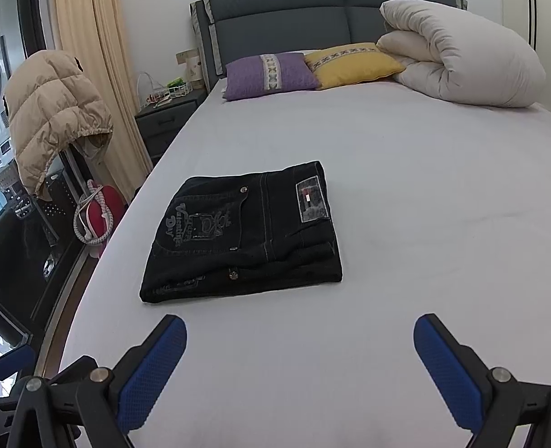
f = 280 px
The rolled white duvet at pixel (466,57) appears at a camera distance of 71.0 cm.
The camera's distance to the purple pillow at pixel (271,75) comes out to 114.1 cm.
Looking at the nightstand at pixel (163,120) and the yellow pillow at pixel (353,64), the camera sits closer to the yellow pillow.
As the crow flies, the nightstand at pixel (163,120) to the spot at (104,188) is 68.6 cm.
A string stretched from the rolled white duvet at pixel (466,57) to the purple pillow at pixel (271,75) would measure 82.7 cm.
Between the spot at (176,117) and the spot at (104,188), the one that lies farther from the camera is the spot at (176,117).
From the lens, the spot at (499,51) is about 66.4 cm away.
